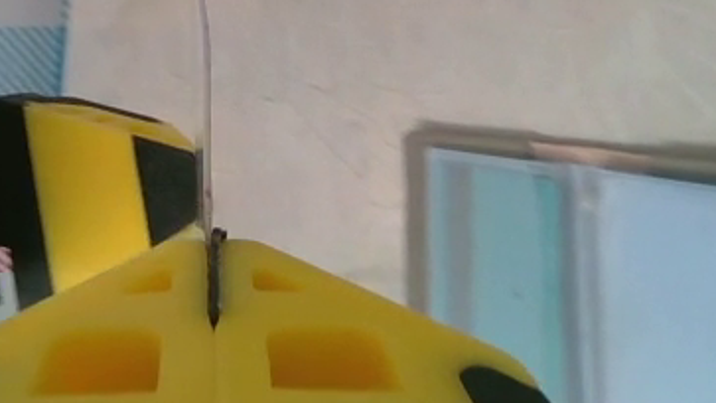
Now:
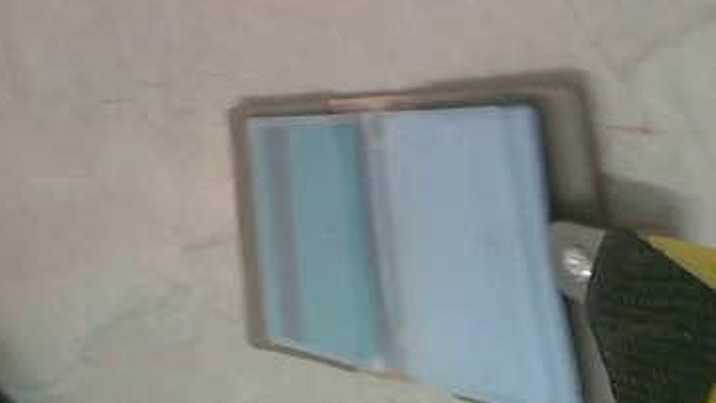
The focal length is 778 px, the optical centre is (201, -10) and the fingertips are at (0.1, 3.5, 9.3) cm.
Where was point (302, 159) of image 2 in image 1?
[490, 205]
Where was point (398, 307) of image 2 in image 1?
out of view
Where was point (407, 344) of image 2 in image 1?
out of view
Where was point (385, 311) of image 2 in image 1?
out of view
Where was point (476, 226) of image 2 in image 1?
out of view
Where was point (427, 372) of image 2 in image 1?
out of view
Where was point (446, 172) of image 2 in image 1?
[687, 263]
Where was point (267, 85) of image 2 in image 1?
[454, 111]
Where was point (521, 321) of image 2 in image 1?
out of view
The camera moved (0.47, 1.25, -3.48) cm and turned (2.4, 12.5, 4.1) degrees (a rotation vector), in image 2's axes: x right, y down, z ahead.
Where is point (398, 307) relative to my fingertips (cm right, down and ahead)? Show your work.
Same point in image 1: out of view, so can't triangulate
Depth by eye ≈ 27.5 cm
Right of the camera = (x - centre x) × depth / focal length = (398 - 201) × 27.5 / 778 = 7.0 cm
Down from the camera = (y - centre y) × depth / focal length = (307 - (-10)) × 27.5 / 778 = 11.2 cm
From the fingertips = (right, down, depth) - fingertips = (7.0, 11.2, 27.5) - (0.1, 3.5, 9.3) = (6.9, 7.7, 18.2) cm
Between the fingers? no
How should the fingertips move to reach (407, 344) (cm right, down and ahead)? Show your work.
Same point in image 1: out of view, so can't triangulate
Depth by eye ≈ 27.2 cm
Right of the camera ≈ 7.3 cm
Down from the camera ≈ 12.5 cm
From the fingertips = (right, down, depth) - fingertips = (7.3, 12.5, 27.2) - (0.1, 3.5, 9.3) = (7.2, 9.0, 17.9) cm
Between the fingers? no
